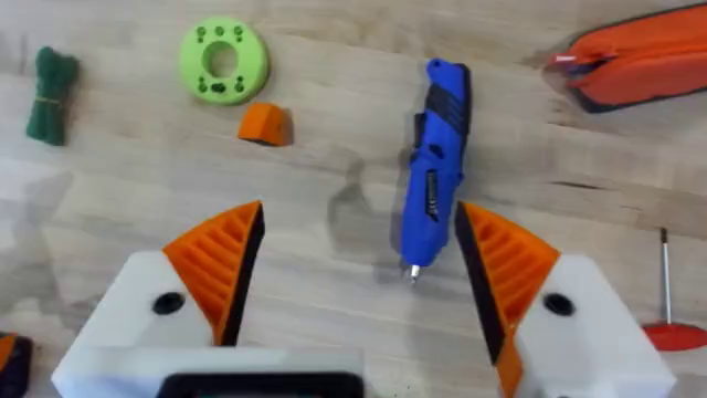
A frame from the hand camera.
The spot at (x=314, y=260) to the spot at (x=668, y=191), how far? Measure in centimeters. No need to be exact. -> 38
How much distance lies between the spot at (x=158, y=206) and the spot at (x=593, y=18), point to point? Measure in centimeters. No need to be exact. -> 50
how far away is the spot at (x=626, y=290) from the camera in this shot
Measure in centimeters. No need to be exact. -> 42
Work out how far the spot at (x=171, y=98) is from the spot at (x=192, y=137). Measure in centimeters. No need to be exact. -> 5
